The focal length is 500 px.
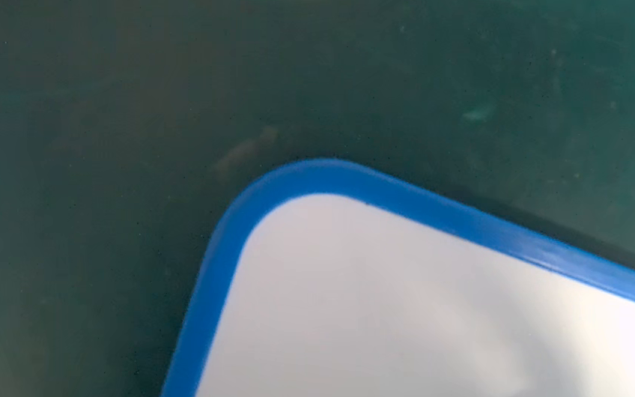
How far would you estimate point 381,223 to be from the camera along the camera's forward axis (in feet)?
0.304

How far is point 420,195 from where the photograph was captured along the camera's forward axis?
9.2cm

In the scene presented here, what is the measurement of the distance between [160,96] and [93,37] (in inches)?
0.53

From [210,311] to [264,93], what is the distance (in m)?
0.038

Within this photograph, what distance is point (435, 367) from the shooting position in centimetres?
9.7

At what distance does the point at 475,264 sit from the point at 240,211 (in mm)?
45

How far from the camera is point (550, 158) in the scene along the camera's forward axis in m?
0.093

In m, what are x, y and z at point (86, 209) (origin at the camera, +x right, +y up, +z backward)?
(-0.039, -0.002, -0.092)

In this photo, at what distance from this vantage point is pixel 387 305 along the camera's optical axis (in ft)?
0.315

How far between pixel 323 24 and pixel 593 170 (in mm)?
58

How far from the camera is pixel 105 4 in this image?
0.085m

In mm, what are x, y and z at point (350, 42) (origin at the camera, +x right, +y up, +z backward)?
(6, 26, -88)

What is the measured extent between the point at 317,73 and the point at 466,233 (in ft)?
0.129

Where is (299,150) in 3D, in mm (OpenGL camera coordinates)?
(-3, 8, -91)

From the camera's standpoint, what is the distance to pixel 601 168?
9.4cm

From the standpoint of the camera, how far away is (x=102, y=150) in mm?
90

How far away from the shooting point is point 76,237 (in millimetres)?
92

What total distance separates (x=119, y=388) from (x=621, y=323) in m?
0.100
